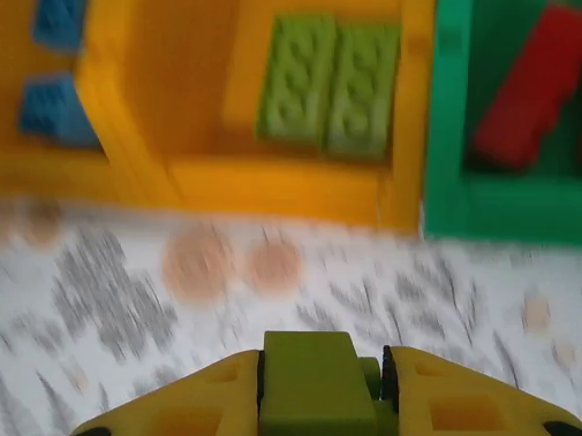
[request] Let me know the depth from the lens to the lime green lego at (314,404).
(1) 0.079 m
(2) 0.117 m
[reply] (1)
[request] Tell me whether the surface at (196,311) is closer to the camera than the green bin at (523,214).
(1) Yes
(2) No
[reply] (2)
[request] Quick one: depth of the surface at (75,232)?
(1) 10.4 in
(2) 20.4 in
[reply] (1)
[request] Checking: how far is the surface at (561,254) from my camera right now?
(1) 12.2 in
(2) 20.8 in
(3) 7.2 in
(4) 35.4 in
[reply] (3)
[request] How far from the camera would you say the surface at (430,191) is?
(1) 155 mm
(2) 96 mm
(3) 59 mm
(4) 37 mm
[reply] (1)
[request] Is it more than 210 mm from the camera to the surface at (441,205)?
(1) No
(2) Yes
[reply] (1)
